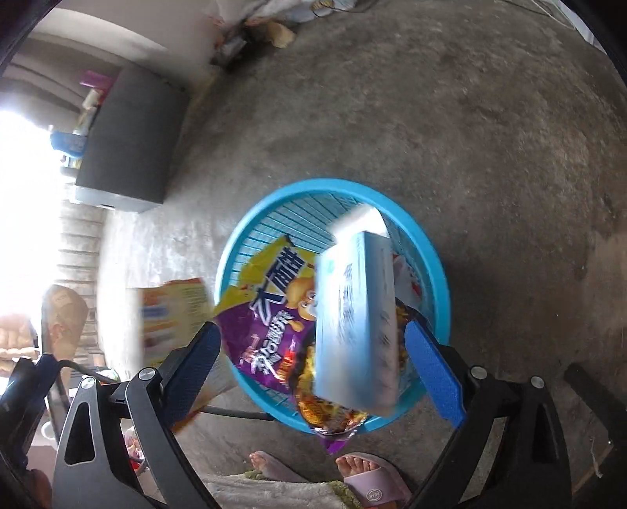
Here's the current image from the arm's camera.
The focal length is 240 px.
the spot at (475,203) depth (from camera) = 31.5 centimeters.
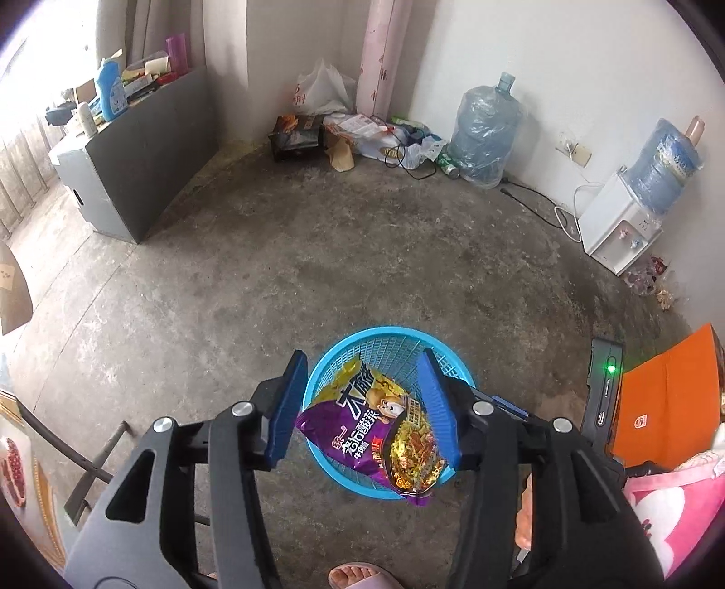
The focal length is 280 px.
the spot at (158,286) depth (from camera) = 62.3 centimeters.
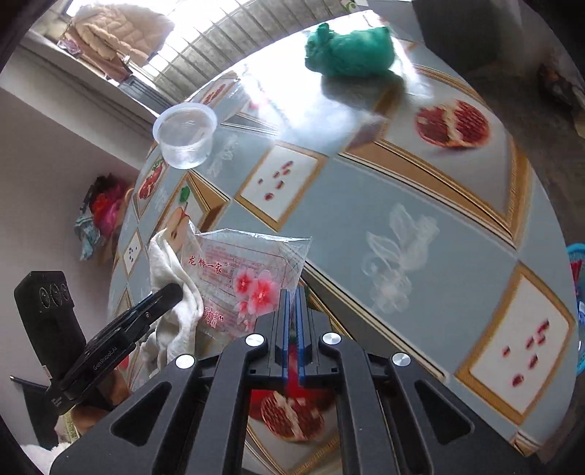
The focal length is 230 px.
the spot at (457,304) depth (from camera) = 8.7 centimeters.
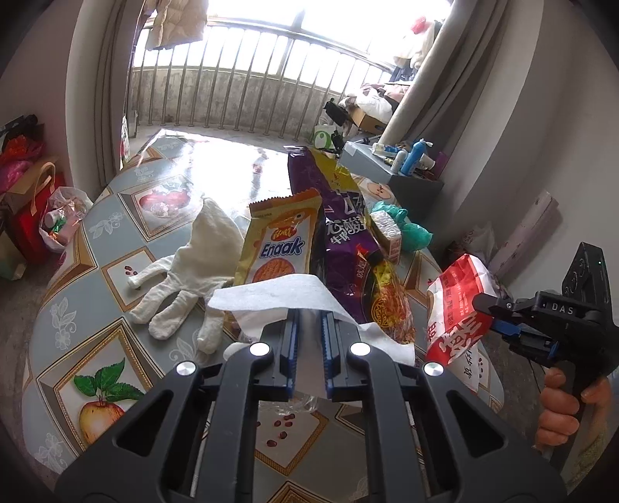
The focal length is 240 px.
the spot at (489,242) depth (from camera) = 132.1 centimeters.
